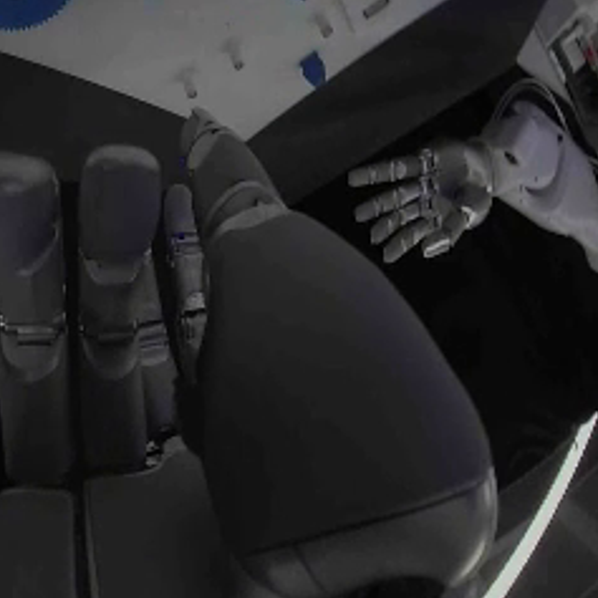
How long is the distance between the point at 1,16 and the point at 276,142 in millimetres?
372

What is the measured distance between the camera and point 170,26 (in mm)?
178

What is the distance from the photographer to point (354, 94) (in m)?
0.411

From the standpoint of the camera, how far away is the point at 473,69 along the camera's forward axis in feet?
1.650

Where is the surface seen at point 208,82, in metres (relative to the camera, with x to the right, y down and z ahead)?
(-0.074, -0.145, 0.252)

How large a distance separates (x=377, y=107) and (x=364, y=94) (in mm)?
69

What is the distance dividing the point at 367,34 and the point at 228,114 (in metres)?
0.156

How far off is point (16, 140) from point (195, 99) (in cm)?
15.5

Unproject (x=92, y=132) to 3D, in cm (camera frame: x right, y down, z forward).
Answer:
(-17.1, -10.8, 23.1)

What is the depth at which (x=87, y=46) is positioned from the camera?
156 mm

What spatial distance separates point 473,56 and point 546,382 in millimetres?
1012

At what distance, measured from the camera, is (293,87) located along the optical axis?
32.5 centimetres

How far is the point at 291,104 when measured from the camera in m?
0.358

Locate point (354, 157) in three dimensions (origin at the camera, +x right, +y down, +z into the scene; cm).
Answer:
(12.1, -23.5, 68.4)

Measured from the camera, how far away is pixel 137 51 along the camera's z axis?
0.600 feet

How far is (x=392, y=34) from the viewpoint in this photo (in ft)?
1.001

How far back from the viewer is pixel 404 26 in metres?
0.303
